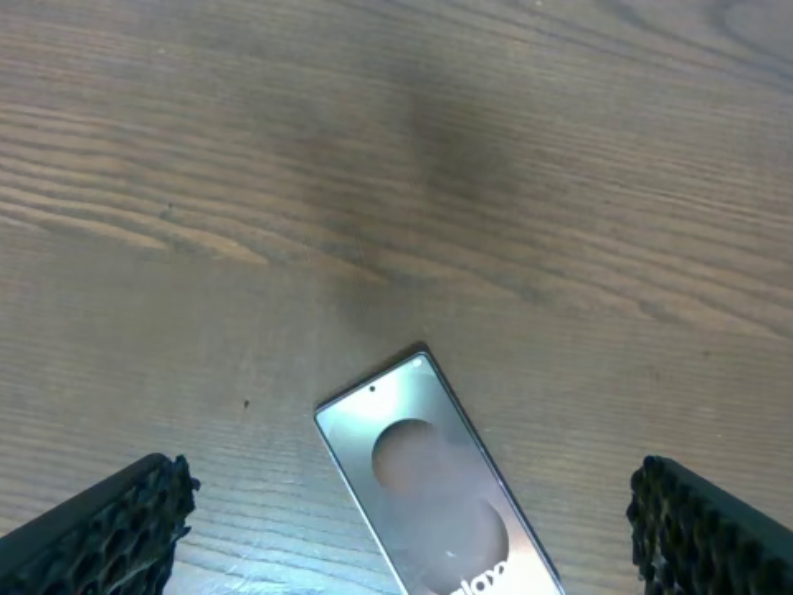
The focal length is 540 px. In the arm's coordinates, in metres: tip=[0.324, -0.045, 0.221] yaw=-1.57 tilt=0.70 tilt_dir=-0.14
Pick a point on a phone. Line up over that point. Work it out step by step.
Phone: pixel (461, 547)
Where the gripper would land: (365, 447)
Gap right in the picture ≈ 0.057 m
Gap up in the picture ≈ -0.057 m
Picture right, in the arm's axes = (cos(yaw), sin(yaw)) = (cos(-1.57), sin(-1.57)) = (0.001, -1.000)
Picture up, in the arm's axes = (-sin(yaw), cos(yaw)) = (1.000, 0.001)
Move = gap right · picture right + gap up · picture up = 0.057 · (0.001, -1.000) + (-0.057) · (1.000, 0.001) = (-0.057, -0.057) m
Target = tip + move = (0.324, -0.045) + (-0.057, -0.057) = (0.267, -0.102) m
Length of the move = √((-0.057)² + (-0.057)²) = 0.081 m
Lined up already (within 0.02 m)? 0.081 ≥ 0.02, so no
